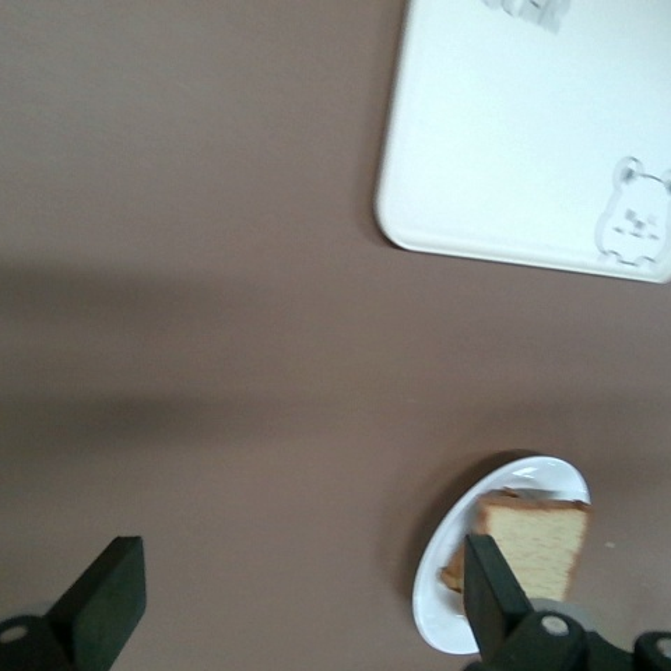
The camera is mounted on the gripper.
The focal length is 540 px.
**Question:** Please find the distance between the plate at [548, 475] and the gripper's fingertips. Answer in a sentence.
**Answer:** Right now, the plate at [548, 475] is 43.4 cm from the gripper tips.

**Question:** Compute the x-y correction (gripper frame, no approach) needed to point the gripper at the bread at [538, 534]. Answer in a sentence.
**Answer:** To line the gripper up with the bread at [538, 534] in its own frame, it should move 19.2 cm right and 14.3 cm down.

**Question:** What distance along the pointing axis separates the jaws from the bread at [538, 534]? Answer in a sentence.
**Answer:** The remaining forward travel before the fingers are even with the bread at [538, 534] is 31.8 cm.

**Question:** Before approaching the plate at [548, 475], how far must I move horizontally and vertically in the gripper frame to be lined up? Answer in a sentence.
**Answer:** The in-plane displacement from the gripper axis to the plate at [548, 475] amounts to 21.6 cm right and 10.3 cm down.

